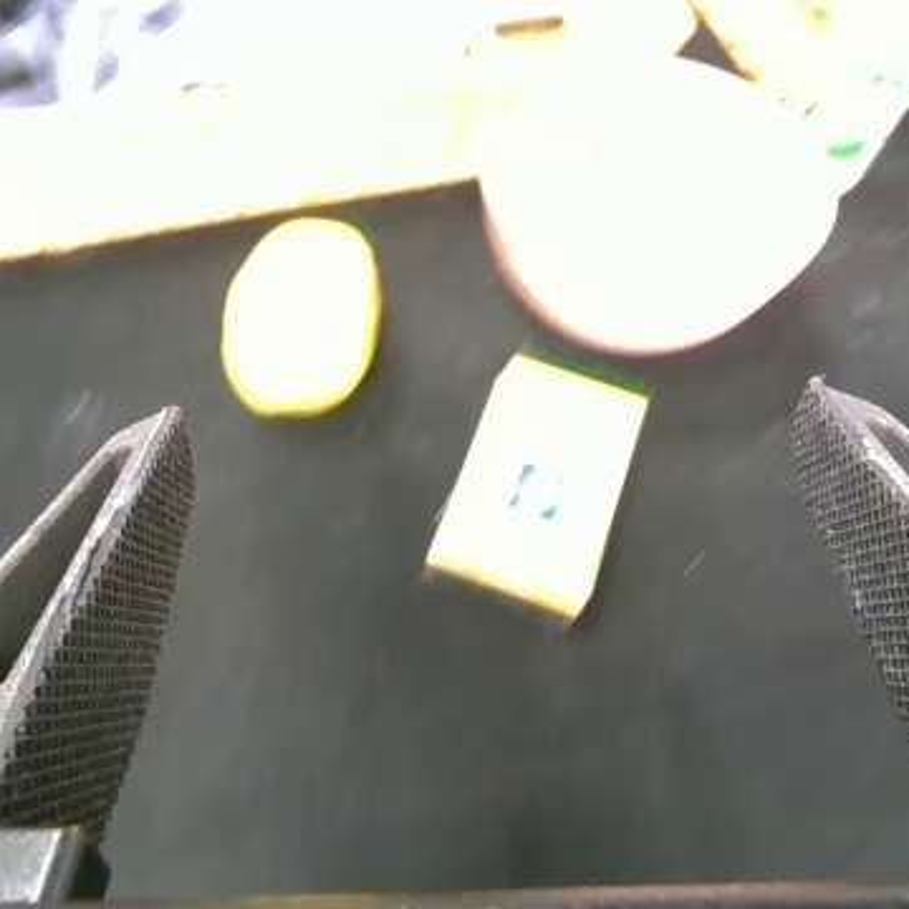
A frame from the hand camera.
width check, the lemon vs 130 mm: is it wider
Answer: No
From this vantage point, how far off is the card box?
Answer: It's roughly 317 mm from the lens.
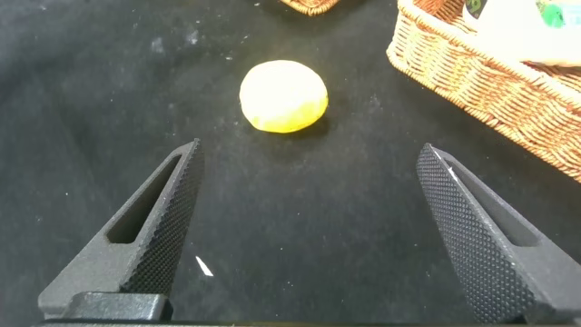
From this vantage point, how far off is the lemon?
Answer: It's roughly 252 mm from the lens.
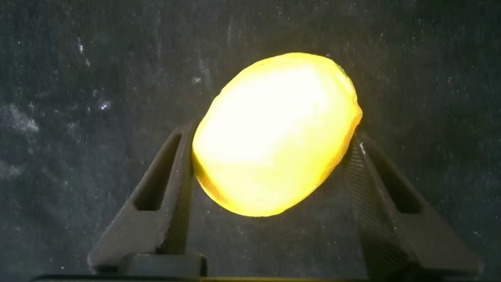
From this vantage point, how far off is the lemon?
Answer: It's roughly 93 mm from the lens.
